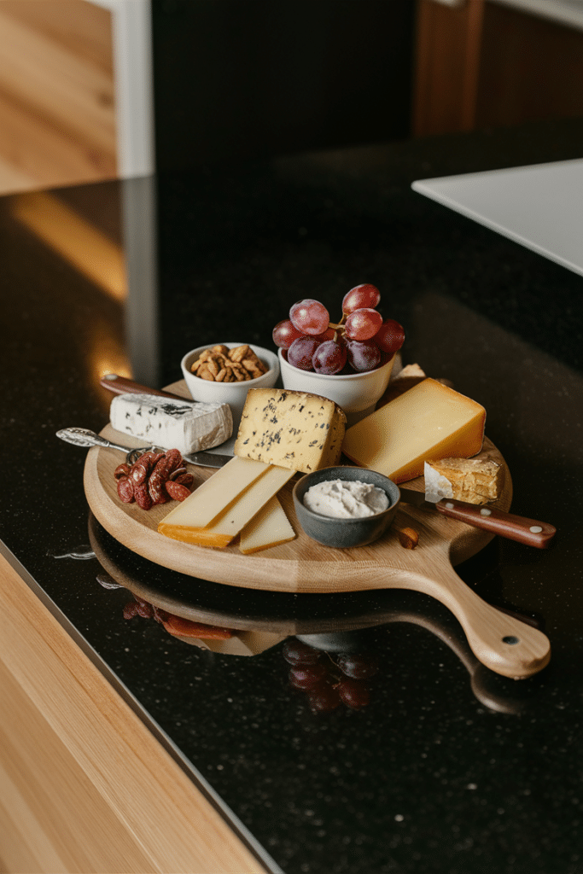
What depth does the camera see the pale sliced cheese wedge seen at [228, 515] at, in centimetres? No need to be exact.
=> It's about 86 centimeters away.
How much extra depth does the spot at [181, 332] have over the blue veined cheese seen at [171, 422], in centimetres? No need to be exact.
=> It's 28 centimeters deeper.
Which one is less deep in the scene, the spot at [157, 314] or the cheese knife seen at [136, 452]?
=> Closer: the cheese knife seen at [136, 452]
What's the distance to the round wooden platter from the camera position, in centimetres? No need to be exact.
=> Depth: 84 centimeters.
